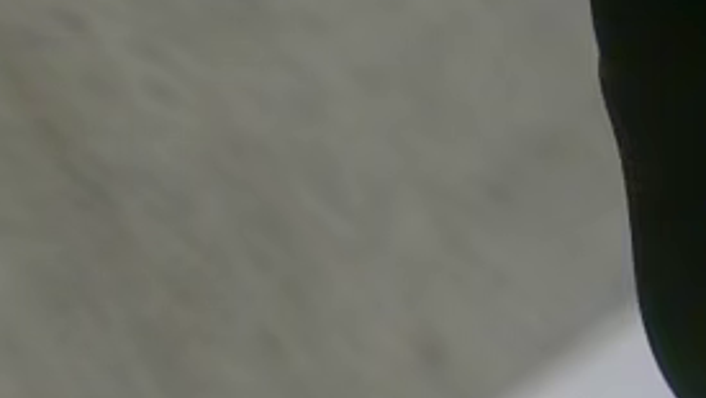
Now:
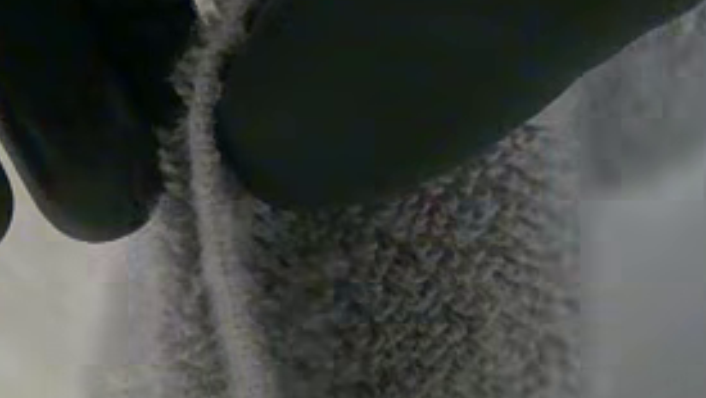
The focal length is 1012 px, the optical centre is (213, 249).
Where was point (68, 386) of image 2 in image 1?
out of view
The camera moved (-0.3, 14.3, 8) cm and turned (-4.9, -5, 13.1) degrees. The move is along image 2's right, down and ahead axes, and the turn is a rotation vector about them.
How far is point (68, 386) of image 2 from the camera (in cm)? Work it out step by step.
In image 1: out of view, so can't triangulate
Depth by eye ~ 60.8 cm
